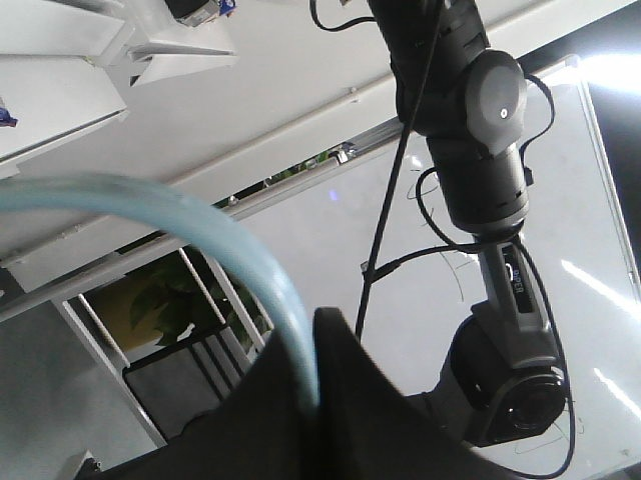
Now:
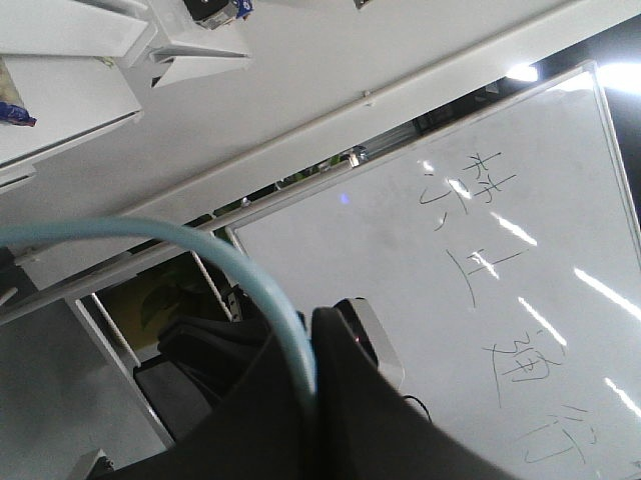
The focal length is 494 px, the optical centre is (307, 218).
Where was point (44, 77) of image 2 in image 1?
[25, 77]
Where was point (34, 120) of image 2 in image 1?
[15, 120]
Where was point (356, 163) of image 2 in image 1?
[344, 159]
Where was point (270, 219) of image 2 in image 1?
[258, 217]
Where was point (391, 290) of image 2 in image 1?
[380, 286]
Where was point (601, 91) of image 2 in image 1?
[584, 86]
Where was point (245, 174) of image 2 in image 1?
[233, 172]
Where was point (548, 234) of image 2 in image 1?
[534, 227]
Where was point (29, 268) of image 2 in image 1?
[15, 270]
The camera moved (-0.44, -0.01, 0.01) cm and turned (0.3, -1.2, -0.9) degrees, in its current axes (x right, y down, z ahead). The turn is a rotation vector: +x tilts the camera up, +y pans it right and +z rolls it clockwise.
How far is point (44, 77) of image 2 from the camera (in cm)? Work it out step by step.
In image 1: (25, 77)
Lens distortion: small
Corrected for the turn = (25, 77) rotated by (-0.3, 1.2, 0.9) degrees = (41, 77)
Disparity in x = 41 - 44 = -3 px, too small to triangulate
Depth ≈ 81.3 cm
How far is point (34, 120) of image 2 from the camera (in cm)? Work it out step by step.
In image 1: (15, 120)
Lens distortion: small
Corrected for the turn = (15, 120) rotated by (-0.3, 1.2, 0.9) degrees = (31, 119)
Disparity in x = 31 - 34 = -3 px, too small to triangulate
Depth ≈ 67.1 cm
